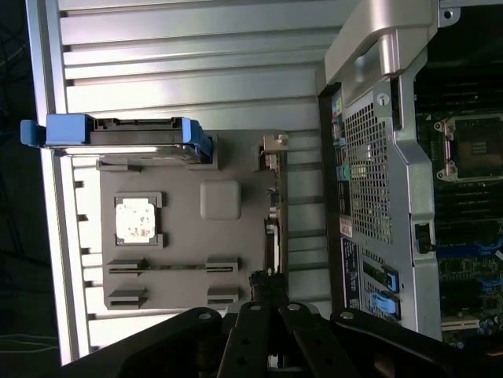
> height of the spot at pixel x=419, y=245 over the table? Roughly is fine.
approx. 157 millimeters
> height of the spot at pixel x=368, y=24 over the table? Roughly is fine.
approx. 152 millimeters
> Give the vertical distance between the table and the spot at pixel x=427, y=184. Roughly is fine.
approx. 159 millimeters
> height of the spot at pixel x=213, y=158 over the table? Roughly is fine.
approx. 37 millimeters
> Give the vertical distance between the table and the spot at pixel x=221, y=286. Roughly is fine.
approx. 0 millimeters
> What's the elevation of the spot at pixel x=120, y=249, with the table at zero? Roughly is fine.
approx. 15 millimeters
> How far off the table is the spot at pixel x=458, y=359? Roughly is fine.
approx. 282 millimeters
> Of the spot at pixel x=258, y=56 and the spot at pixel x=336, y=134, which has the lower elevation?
the spot at pixel x=258, y=56
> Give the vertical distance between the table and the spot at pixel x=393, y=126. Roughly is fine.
approx. 144 millimeters
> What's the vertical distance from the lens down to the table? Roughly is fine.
approx. 361 millimeters
